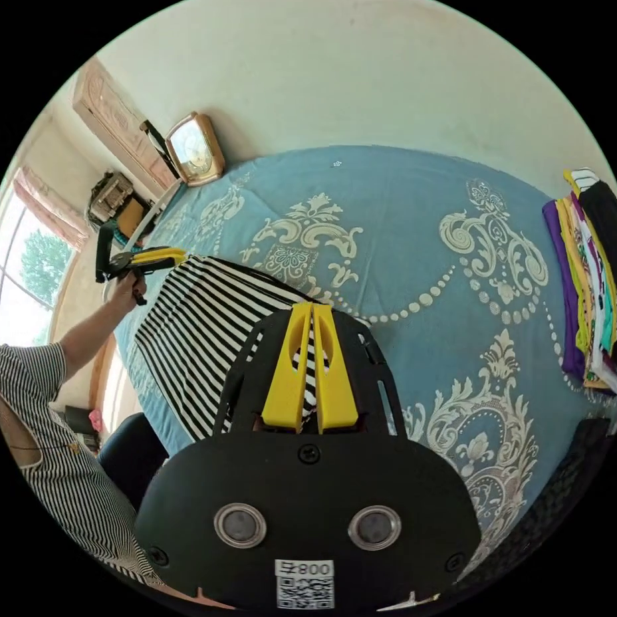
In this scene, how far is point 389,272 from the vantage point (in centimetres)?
23.3

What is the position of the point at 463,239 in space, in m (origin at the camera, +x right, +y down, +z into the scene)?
(0.231, -0.104, 0.207)

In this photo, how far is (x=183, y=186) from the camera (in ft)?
2.289

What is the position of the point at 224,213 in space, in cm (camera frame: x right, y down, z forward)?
(-23.5, -26.4, 45.2)

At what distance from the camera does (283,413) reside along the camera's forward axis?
0.199 ft

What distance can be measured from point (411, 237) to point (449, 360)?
179mm

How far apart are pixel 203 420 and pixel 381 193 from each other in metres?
0.491

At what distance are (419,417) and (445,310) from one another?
12.7cm

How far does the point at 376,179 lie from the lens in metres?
0.303

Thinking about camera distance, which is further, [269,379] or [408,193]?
[408,193]

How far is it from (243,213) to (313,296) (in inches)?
12.50

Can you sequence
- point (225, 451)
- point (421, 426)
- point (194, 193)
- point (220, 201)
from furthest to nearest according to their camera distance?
point (194, 193) → point (220, 201) → point (421, 426) → point (225, 451)

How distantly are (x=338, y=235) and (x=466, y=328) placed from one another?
0.226 metres

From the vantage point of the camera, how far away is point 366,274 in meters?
0.244

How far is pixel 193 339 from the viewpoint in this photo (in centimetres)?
30.6

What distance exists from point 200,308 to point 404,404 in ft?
1.202

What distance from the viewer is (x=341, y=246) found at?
27.5 cm

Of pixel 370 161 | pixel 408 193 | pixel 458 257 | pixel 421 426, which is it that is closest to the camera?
pixel 421 426

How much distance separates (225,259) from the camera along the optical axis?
36.5 cm

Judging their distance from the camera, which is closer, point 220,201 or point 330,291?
point 330,291

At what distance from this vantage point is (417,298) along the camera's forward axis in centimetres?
20.7

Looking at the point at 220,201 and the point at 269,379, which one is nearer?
the point at 269,379

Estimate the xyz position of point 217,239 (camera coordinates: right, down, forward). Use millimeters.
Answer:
(-227, -172, 412)
